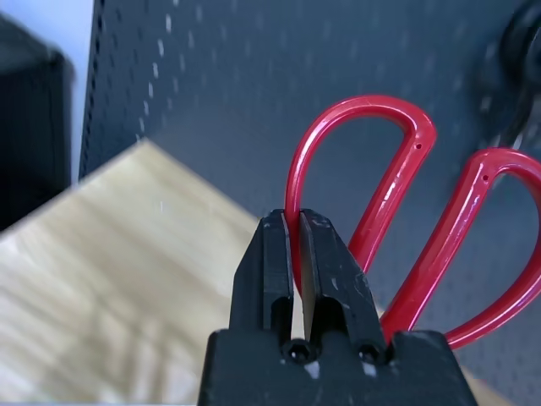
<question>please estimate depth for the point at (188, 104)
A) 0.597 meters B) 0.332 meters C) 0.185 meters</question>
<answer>B)</answer>
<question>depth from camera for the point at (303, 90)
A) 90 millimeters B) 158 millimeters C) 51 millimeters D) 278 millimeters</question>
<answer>D)</answer>
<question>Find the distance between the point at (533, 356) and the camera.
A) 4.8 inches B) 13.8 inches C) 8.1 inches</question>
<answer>B)</answer>
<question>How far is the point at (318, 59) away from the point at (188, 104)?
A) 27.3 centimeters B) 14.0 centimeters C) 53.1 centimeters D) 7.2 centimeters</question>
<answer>B)</answer>
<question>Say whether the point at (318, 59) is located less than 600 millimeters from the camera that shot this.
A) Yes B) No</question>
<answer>A)</answer>
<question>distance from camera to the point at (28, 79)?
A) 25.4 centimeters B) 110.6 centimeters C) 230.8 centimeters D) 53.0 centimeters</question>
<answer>D)</answer>
